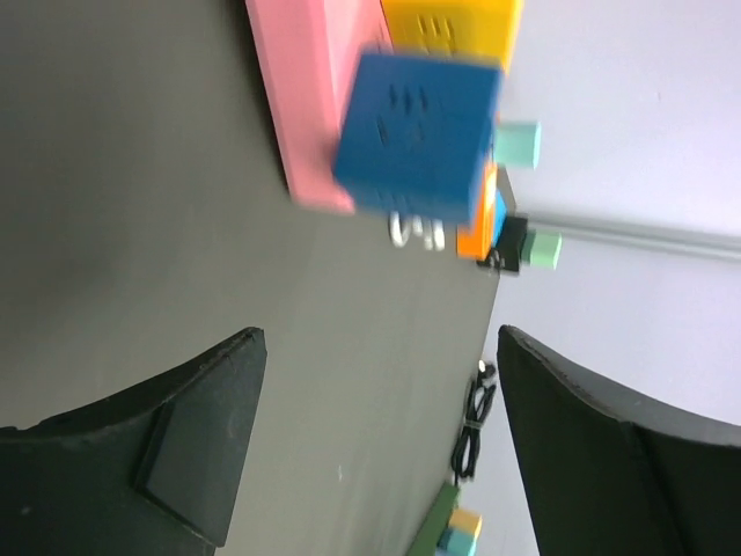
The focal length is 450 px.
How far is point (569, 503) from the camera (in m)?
0.090
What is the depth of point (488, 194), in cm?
48.5
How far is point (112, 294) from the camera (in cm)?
15.1
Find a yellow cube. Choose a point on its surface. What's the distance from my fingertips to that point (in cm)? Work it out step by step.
Where the fingertips would meet: at (379, 337), depth ≈ 14.9 cm
Yellow cube: at (446, 28), depth ≈ 20.7 cm
Ahead = object depth - fingertip depth = 20.7 - 14.9 = 5.8 cm
Right of the fingertips ≈ 3.1 cm
Down from the fingertips ≈ -13.4 cm
Straight-line distance = √(ahead² + right² + down²) = √(5.8² + 3.1² + (-13.4)²) = 14.9 cm
